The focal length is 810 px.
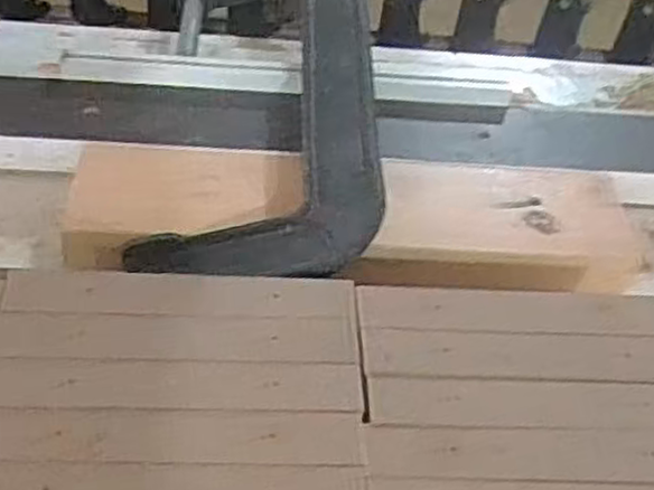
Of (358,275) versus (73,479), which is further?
(358,275)

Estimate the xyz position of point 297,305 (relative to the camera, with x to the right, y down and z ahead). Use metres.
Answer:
(-0.015, 0.031, 0.412)

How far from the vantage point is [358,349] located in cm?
39.7

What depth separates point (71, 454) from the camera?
1.139 ft

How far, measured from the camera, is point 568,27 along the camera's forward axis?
3.732ft

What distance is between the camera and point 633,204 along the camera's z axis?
0.60 meters

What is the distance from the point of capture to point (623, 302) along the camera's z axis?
1.443ft

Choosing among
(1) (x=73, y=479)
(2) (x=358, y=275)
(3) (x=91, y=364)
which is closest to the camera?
(1) (x=73, y=479)

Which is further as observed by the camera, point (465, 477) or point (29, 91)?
point (29, 91)

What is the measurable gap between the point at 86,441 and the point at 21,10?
0.91 metres

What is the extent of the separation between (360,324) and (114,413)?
126 millimetres

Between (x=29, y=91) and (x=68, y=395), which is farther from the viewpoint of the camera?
(x=29, y=91)

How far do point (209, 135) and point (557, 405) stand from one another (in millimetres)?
299

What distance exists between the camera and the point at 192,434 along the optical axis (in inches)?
14.14

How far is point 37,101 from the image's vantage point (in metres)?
0.56

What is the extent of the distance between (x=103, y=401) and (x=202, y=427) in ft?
0.15

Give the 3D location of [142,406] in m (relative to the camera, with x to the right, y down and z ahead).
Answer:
(-0.083, 0.073, 0.365)

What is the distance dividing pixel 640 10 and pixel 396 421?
3.087 ft

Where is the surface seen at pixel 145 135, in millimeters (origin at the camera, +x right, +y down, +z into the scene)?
(-125, -75, 555)

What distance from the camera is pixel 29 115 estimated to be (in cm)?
55.0

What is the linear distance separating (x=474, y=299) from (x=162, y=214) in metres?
0.20

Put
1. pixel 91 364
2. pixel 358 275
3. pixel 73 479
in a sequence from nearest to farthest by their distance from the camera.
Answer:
pixel 73 479, pixel 91 364, pixel 358 275

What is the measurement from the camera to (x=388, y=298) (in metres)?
0.42
